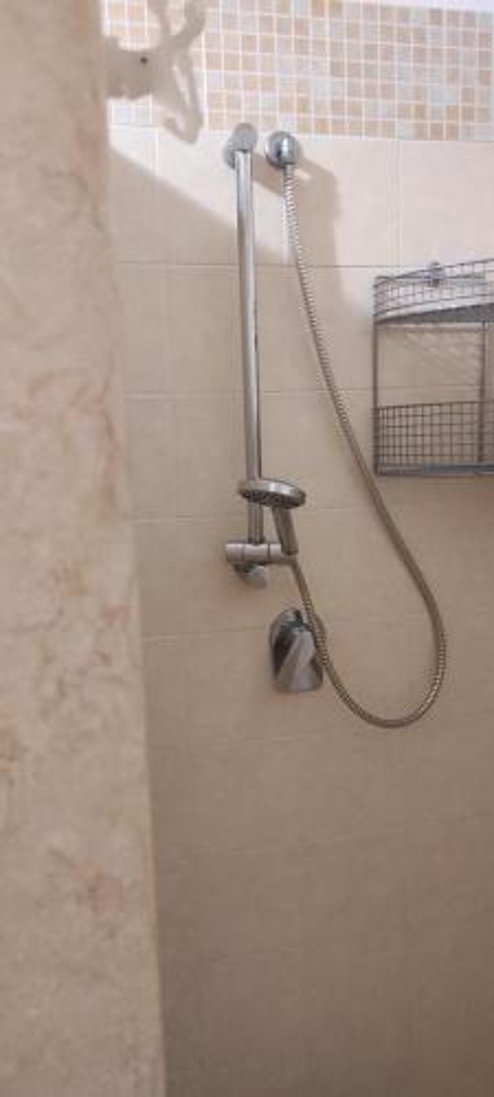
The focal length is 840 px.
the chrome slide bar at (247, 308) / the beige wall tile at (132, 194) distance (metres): 0.25
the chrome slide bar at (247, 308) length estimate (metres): 0.61
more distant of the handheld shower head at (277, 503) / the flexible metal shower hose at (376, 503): flexible metal shower hose
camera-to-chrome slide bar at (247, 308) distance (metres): 1.26
